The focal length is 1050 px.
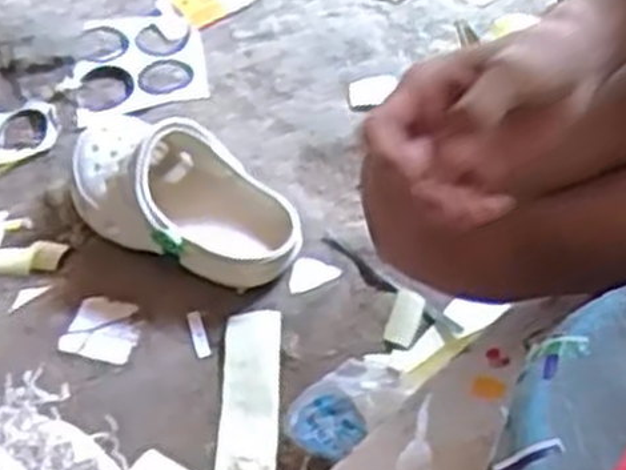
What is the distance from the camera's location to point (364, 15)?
3.657 ft

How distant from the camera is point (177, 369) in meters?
0.849

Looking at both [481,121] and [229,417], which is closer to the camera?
[481,121]

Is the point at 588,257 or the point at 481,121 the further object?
the point at 588,257

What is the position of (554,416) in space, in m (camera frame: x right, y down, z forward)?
(0.112, 0.084, 0.485)

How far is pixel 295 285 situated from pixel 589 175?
0.302 m

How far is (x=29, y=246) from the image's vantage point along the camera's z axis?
0.974 m

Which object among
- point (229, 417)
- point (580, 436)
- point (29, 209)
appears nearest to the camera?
point (580, 436)

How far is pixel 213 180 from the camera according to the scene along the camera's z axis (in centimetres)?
91.9

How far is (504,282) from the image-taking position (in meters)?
0.653

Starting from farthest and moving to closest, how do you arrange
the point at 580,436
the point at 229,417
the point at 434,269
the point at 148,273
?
the point at 148,273 → the point at 229,417 → the point at 434,269 → the point at 580,436

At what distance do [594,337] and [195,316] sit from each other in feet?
1.388

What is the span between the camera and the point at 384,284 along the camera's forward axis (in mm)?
883

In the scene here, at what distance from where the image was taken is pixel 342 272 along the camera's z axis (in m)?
0.891

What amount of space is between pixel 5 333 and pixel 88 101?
27.4cm

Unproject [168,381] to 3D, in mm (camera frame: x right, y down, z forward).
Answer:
(-113, 115, 845)

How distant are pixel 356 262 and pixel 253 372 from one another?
131mm

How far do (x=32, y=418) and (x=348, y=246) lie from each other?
37.2 centimetres

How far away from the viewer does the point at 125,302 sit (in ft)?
2.926

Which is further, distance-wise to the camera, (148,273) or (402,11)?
(402,11)

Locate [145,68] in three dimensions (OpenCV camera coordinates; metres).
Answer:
(-0.169, -0.169, 1.077)

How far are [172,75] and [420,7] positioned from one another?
0.276m

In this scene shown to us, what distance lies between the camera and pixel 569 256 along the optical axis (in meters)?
0.651
